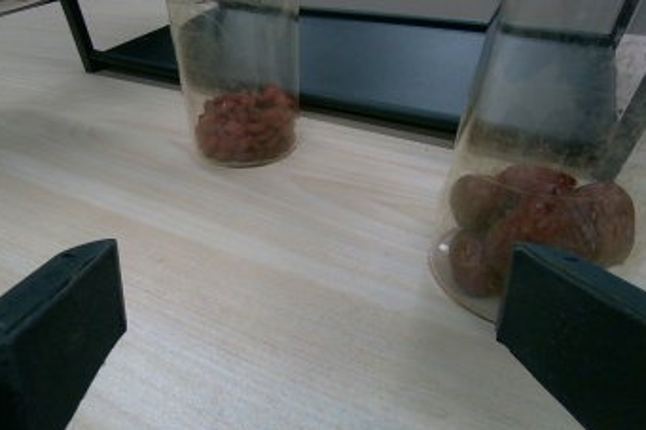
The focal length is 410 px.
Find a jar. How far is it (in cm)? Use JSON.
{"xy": [235, 35], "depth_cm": 19.3}
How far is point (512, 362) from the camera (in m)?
0.137
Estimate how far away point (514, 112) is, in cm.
11.2
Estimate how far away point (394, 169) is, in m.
0.227
